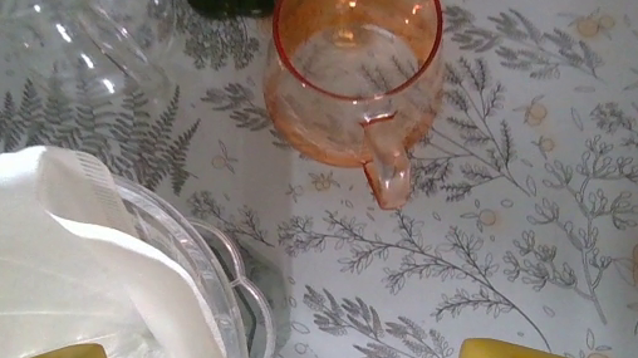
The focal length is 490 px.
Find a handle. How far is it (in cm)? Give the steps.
Location: (387, 171)
Endpoints: (373, 118), (398, 207)
Size in pixels = sqrt((398 - 373)**2 + (207 - 118)**2) = 92 px
Physical size ~ 4.4 cm
Distance from the camera = focal length * physical size / size in pixels = 490 * 4.4 / 92 = 23.4 cm
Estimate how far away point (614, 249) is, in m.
0.27
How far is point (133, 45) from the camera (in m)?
0.32
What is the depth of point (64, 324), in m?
0.16
